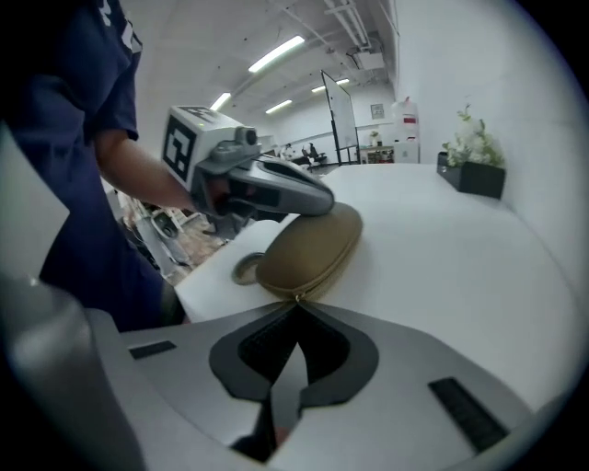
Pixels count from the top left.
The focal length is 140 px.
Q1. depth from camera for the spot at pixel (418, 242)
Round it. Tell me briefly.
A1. Somewhere near 16 centimetres.

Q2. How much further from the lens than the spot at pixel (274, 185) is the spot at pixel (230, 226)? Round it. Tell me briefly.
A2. Just about 5 centimetres.

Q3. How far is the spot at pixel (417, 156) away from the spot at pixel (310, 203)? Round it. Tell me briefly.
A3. About 194 centimetres.

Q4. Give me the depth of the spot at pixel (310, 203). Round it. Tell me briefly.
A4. Around 13 centimetres.

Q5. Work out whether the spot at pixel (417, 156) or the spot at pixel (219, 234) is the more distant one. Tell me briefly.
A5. The spot at pixel (417, 156) is farther.

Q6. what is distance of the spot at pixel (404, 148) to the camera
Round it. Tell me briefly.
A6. Somewhere near 124 centimetres.

